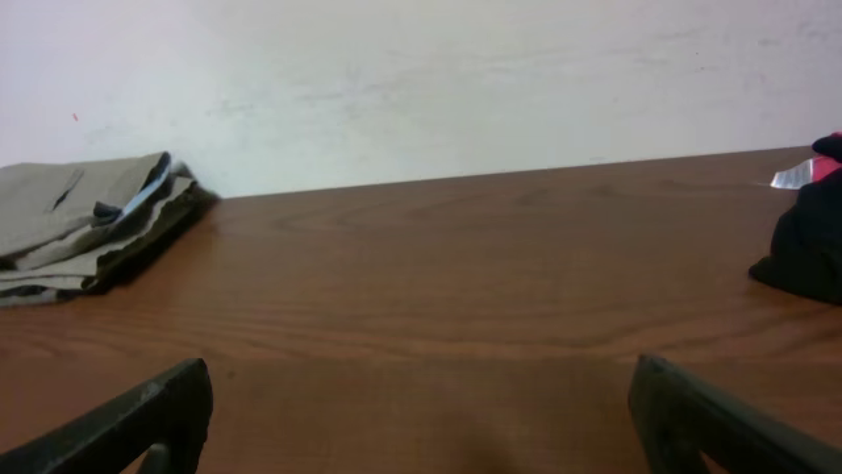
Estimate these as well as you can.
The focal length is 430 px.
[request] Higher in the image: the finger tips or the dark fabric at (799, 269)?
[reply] the dark fabric at (799, 269)
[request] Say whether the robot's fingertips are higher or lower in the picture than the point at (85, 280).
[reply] lower
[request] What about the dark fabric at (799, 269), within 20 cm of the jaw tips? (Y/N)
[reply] N
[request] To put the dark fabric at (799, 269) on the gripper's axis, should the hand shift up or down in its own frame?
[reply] down
